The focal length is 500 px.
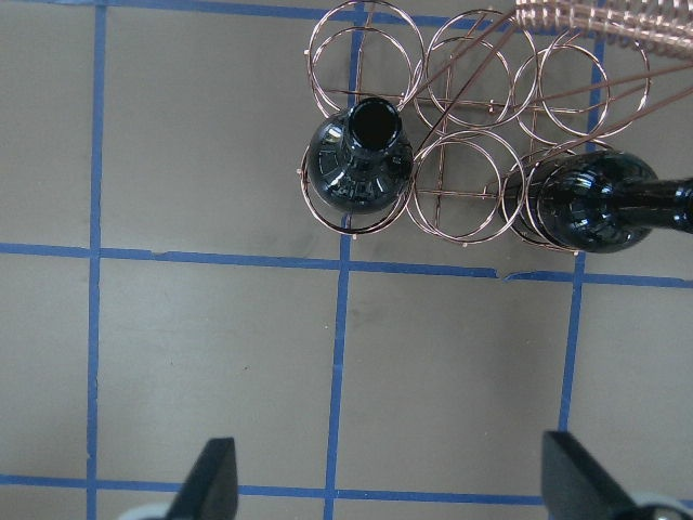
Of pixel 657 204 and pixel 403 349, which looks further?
pixel 403 349

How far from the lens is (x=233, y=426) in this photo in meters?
0.511

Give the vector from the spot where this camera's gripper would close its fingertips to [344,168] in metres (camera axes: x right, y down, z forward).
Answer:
(-0.016, -0.115, 0.151)

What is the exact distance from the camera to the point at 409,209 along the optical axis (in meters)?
0.467

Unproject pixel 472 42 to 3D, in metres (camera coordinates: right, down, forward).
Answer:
(0.113, -0.203, 0.474)

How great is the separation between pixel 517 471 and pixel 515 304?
0.582ft

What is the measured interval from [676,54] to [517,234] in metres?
0.287

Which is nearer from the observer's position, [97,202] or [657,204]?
[657,204]

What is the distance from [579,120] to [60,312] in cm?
54.7

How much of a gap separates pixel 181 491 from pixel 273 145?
0.407m

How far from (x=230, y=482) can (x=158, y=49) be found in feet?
1.482

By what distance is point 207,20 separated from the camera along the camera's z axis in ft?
1.552

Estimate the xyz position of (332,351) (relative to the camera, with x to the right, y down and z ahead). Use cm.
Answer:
(-2.0, 9.6, 50.6)

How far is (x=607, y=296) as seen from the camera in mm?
509

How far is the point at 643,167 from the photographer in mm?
326

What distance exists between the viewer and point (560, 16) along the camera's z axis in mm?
173

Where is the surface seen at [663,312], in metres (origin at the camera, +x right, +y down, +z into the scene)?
(0.319, 0.057, 0.512)

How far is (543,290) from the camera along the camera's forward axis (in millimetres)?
507

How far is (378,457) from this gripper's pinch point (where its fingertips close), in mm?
388

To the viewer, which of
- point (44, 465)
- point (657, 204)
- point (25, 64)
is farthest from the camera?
point (44, 465)

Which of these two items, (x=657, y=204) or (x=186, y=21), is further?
(x=186, y=21)

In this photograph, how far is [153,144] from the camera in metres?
0.482

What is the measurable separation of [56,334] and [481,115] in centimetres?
47.2

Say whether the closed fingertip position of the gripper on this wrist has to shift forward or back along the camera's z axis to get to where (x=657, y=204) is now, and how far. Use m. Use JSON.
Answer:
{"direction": "forward", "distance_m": 0.111}

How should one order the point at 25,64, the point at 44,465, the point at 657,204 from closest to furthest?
the point at 657,204 < the point at 25,64 < the point at 44,465

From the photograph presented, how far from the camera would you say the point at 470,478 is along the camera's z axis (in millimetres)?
523

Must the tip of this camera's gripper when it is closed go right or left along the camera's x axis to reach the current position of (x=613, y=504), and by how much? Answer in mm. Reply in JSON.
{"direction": "right", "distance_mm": 47}
